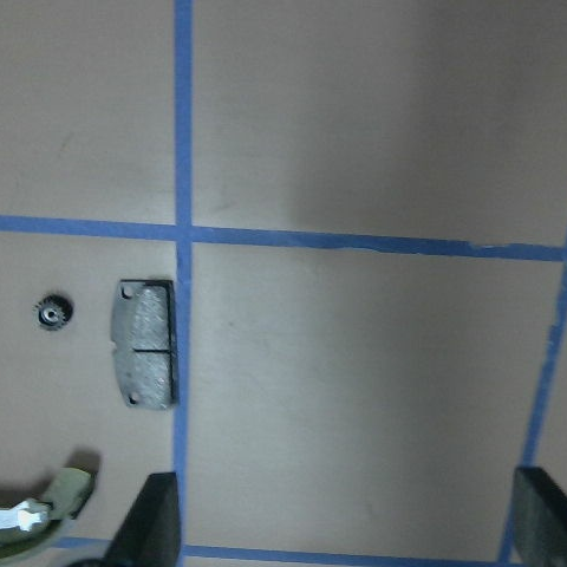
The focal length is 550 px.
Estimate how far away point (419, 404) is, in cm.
43.6
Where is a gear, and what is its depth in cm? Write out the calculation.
Position in the image: (53, 312)
Edges: (40, 324), (66, 299)
Size in pixels = √((66 - 40)² + (324 - 299)²) = 36 px
Real size ≈ 2.9 cm
Depth = focal length × real size / size in pixels = 550 × 2.9 / 36 = 44.3 cm
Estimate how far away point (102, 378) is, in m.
0.439
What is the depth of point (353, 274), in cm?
41.4
